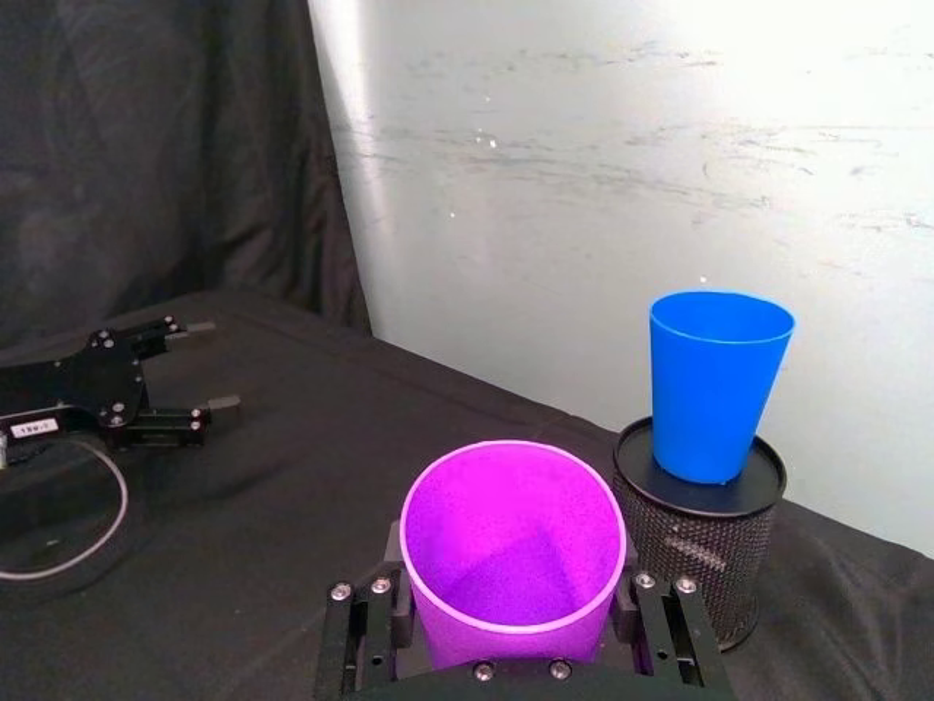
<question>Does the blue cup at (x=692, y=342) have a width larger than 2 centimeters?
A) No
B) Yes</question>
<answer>B</answer>
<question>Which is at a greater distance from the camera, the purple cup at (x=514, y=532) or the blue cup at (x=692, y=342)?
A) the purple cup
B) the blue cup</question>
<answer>B</answer>
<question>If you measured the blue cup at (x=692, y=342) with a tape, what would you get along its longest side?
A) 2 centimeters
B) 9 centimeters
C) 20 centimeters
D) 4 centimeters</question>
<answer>B</answer>
